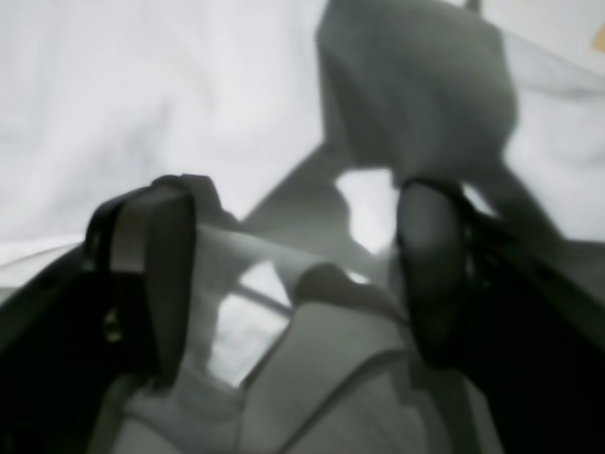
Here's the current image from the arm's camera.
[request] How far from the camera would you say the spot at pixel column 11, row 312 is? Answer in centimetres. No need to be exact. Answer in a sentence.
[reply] Seen from the camera, the spot at pixel column 11, row 312 lies at a depth of 7 cm.
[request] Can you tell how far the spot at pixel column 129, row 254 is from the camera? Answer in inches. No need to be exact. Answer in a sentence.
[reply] Seen from the camera, the spot at pixel column 129, row 254 lies at a depth of 3 in.
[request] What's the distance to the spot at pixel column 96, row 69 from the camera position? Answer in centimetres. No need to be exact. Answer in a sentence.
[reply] The distance from the camera to the spot at pixel column 96, row 69 is 11 cm.
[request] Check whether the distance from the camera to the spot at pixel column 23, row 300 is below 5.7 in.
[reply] yes
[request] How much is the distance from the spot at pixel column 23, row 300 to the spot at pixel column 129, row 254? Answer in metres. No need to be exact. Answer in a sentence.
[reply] The distance from the spot at pixel column 23, row 300 to the spot at pixel column 129, row 254 is 0.02 m.
